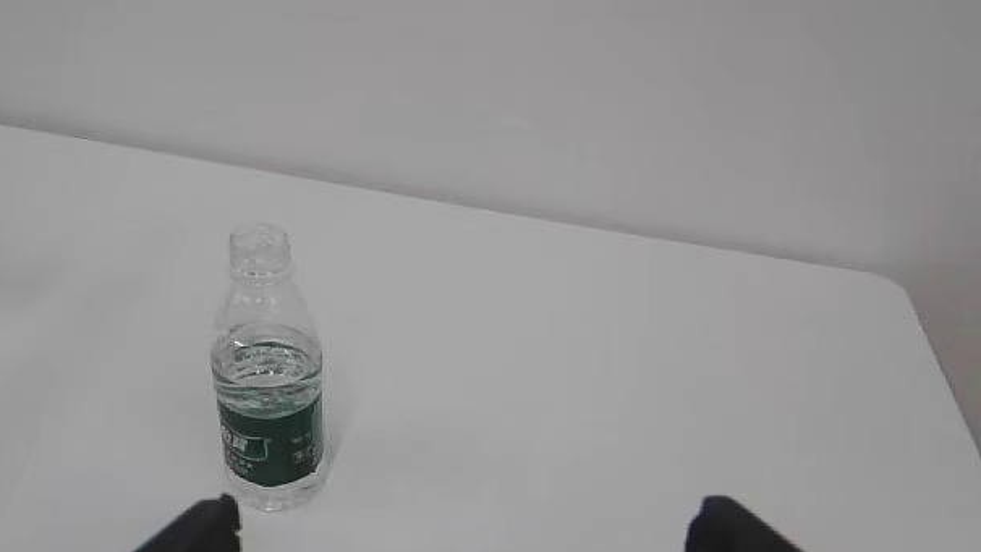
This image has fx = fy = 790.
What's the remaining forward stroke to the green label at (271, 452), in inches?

Estimated 11.2 inches.

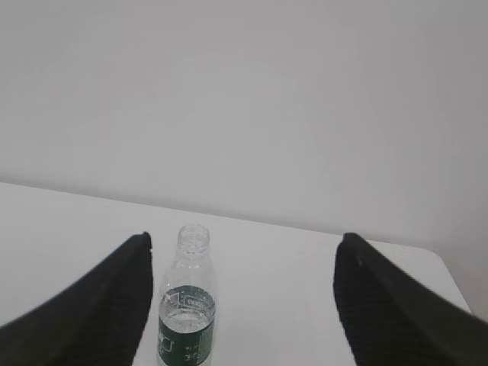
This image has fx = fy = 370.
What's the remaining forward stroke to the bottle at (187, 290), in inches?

Estimated 7.0 inches.

